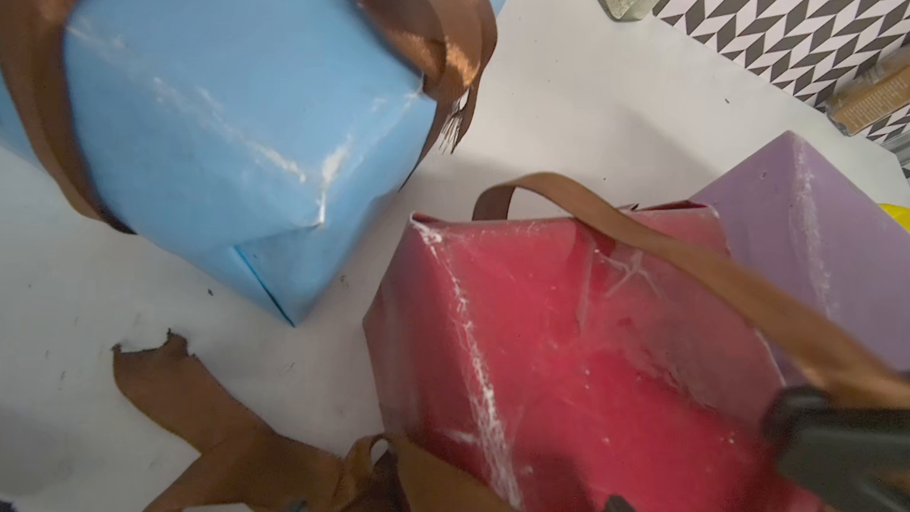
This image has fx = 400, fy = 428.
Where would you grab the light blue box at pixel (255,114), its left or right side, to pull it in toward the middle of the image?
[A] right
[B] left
A

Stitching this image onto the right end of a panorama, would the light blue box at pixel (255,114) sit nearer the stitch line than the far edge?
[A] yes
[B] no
A

